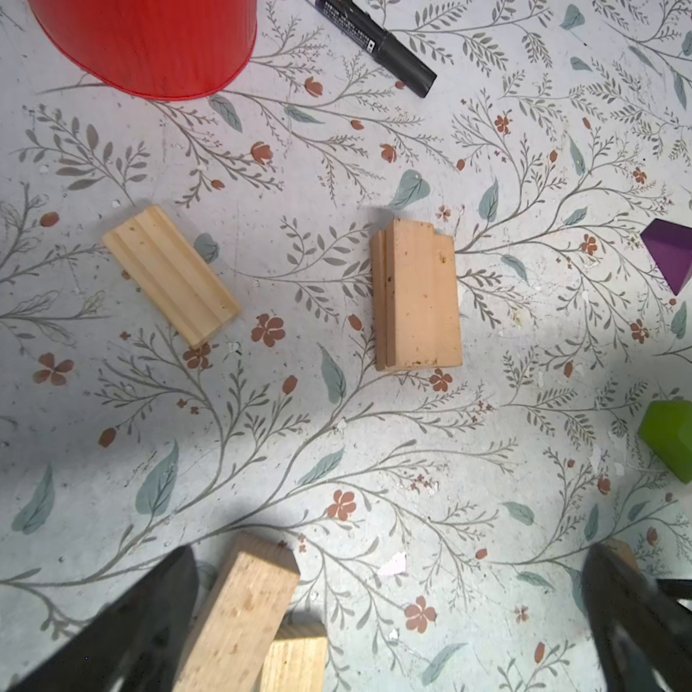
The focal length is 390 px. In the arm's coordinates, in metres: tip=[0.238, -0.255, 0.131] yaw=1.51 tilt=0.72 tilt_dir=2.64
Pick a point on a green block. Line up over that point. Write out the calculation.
Green block: at (686, 440)
Spot straight below the gripper: (306, 489)
Gap right in the picture ~ 0.253 m
Gap up in the picture ~ 0.018 m
Picture right, in the arm's axes = (cos(yaw), sin(yaw)) = (cos(1.51), sin(1.51)) = (0.061, 0.998)
Picture up, in the arm's axes = (-sin(yaw), cos(yaw)) = (-0.998, 0.061)
Move = gap right * picture right + gap up * picture up = 0.253 * (0.061, 0.998) + 0.018 * (-0.998, 0.061) = (-0.003, 0.254) m
New position = tip + move = (0.238, -0.255) + (-0.003, 0.254) = (0.235, -0.001) m
Length of the move = sqrt((-0.003)**2 + 0.254**2) = 0.254 m
Lined up before the move (within 0.02 m)? 0.254 >= 0.02, so no
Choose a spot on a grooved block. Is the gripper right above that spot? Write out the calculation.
Grooved block: at (170, 275)
Spot straight below the gripper: (306, 489)
Gap right in the picture ~ -0.068 m
Gap up in the picture ~ 0.096 m
Picture right, in the arm's axes = (cos(yaw), sin(yaw)) = (cos(1.51), sin(1.51)) = (0.061, 0.998)
Picture up, in the arm's axes = (-sin(yaw), cos(yaw)) = (-0.998, 0.061)
Move = gap right * picture right + gap up * picture up = -0.068 * (0.061, 0.998) + 0.096 * (-0.998, 0.061) = (-0.100, -0.062) m
New position = tip + move = (0.238, -0.255) + (-0.100, -0.062) = (0.138, -0.317) m
Length of the move = sqrt((-0.100)**2 + (-0.062)**2) = 0.118 m
Lined up (within 0.02 m)? 0.118 >= 0.02, so no
